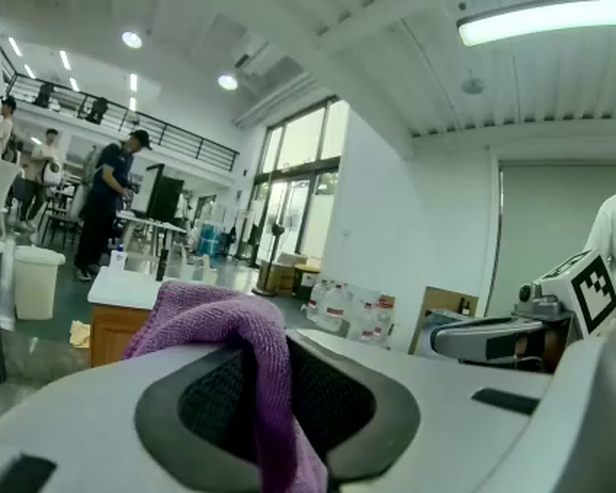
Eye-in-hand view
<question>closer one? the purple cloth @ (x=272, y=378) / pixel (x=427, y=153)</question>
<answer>purple cloth @ (x=272, y=378)</answer>
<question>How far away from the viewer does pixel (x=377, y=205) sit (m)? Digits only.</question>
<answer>3.285</answer>
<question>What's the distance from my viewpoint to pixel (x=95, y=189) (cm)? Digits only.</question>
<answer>147.3</answer>
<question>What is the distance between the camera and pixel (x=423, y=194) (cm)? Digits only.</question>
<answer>280.9</answer>
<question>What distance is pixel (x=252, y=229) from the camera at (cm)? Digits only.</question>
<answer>575.6</answer>
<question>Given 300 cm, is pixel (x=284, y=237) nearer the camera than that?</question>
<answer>No.</answer>
